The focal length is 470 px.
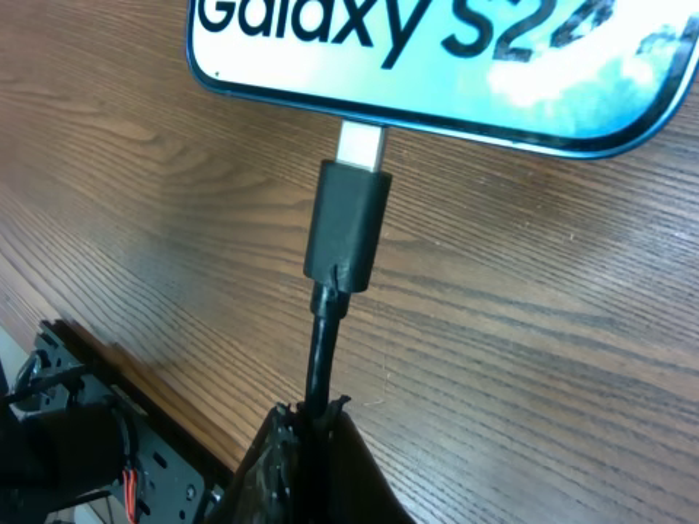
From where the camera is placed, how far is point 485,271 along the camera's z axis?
0.856ft

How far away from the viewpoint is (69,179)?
45.5cm

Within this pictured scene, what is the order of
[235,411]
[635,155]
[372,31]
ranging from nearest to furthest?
[372,31]
[635,155]
[235,411]

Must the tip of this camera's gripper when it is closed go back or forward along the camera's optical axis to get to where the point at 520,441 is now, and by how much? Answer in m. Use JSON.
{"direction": "forward", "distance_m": 0.152}

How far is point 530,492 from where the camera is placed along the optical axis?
243 mm

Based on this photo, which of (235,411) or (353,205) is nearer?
(353,205)

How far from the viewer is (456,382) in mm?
264

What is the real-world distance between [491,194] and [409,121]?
0.207m

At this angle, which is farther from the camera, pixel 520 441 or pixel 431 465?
pixel 431 465

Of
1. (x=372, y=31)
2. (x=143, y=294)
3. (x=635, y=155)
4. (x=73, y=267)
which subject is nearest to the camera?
(x=372, y=31)

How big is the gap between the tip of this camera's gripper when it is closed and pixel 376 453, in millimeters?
206

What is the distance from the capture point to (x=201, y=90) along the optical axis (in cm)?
37.3

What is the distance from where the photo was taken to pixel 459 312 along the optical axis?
0.266 metres

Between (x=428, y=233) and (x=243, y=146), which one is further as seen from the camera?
(x=243, y=146)

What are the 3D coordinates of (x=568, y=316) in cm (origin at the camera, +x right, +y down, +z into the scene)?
(10.8, 2.7, 24.0)

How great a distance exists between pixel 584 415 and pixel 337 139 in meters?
0.211

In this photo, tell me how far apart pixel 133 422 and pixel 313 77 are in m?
0.349

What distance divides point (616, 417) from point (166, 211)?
0.338m

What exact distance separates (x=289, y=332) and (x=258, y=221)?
0.082 metres

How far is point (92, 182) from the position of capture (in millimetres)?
436

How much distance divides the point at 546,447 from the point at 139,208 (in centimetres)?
35.3

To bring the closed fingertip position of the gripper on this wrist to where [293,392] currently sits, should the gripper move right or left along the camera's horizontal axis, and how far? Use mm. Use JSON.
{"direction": "left", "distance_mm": 32}

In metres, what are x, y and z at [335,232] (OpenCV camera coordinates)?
(-0.003, -0.005, 0.086)

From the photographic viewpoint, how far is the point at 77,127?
17.85 inches

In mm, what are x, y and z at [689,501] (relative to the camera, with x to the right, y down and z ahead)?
(148, 105, 214)

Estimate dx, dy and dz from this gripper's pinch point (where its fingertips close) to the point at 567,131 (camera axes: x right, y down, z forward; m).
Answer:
(0.032, -0.050, -0.037)

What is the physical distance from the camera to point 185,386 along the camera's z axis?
361mm
